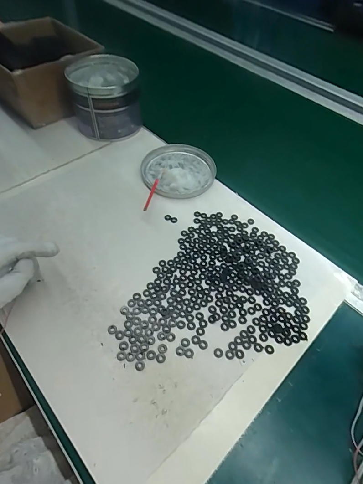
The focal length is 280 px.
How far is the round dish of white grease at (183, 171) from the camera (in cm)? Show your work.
Opposite edges: (140, 171), (216, 171)
True size ≈ 13.7 cm
Size in pixels = 216 − 140 = 76 px
Depth = focal length × true size / size in pixels = 280 × 13.7 / 76 = 50.5 cm
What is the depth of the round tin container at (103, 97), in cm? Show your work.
Opposite edges: (103, 53), (103, 141)
True size ≈ 17.5 cm
Size in pixels = 141 − 53 = 88 px
Depth = focal length × true size / size in pixels = 280 × 17.5 / 88 = 55.7 cm
